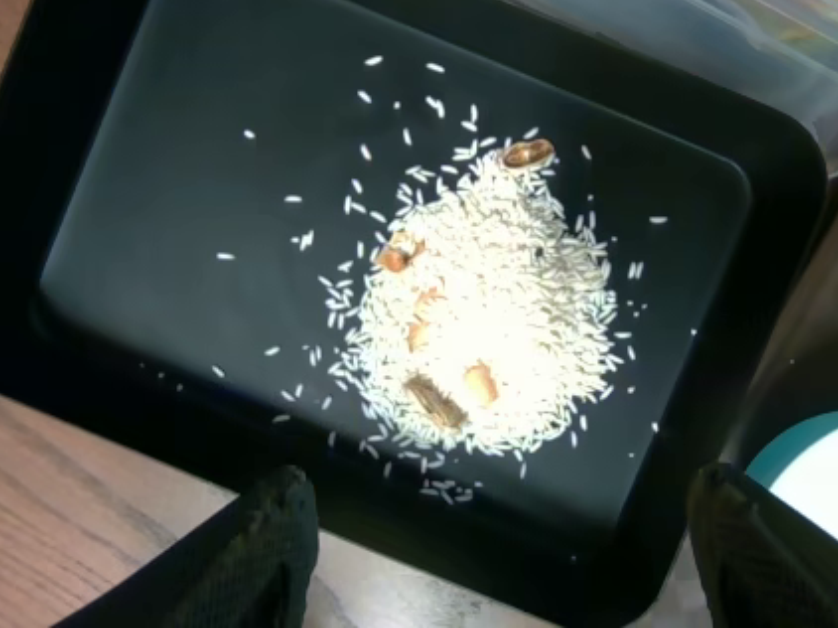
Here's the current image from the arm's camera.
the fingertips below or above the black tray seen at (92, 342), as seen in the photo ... below
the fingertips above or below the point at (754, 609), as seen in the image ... above
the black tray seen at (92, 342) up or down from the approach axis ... down
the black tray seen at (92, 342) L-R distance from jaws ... left by 0.161 m
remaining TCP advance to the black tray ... 0.145 m
